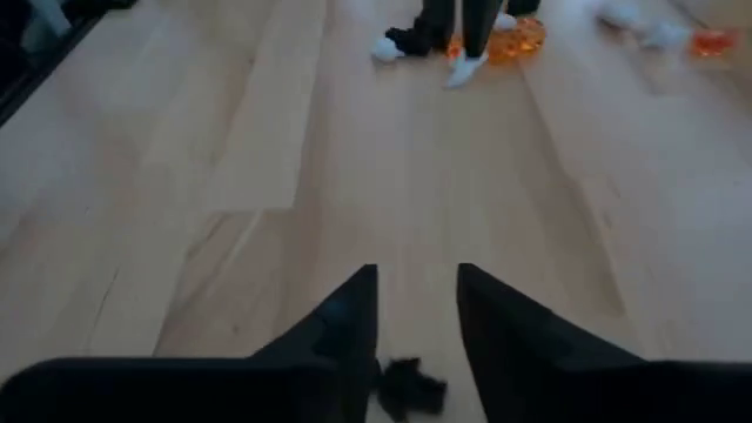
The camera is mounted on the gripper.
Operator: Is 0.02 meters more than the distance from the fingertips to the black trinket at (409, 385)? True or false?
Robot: false
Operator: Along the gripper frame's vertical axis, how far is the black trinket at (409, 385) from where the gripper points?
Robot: 0.048 meters down
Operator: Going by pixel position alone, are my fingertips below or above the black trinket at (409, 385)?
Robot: above
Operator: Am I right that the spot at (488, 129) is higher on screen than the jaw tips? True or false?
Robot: true
